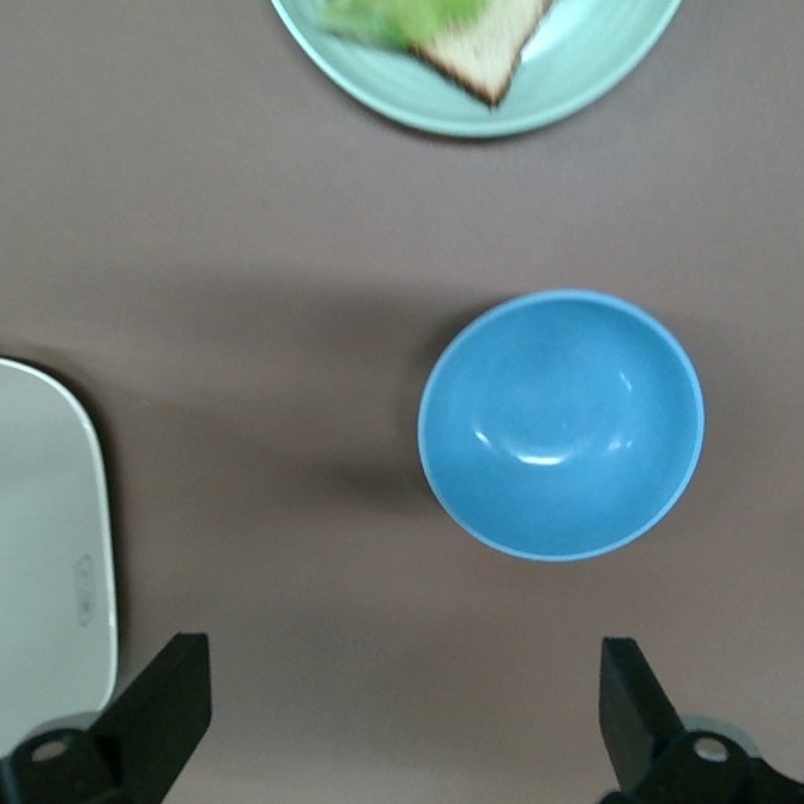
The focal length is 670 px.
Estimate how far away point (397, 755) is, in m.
0.435
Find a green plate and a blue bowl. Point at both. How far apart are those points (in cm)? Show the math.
Green plate: at (603, 26), depth ≈ 30.4 cm
Blue bowl: at (560, 418), depth ≈ 35.8 cm
Gap across the image ≈ 18.3 cm
Depth gap = 35.8 − 30.4 = 5.4 cm
Distance = √(gap across the image² + depth gap²) = √(18.3² + 5.4²) = 19.1 cm
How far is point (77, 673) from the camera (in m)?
0.356
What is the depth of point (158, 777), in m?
0.124
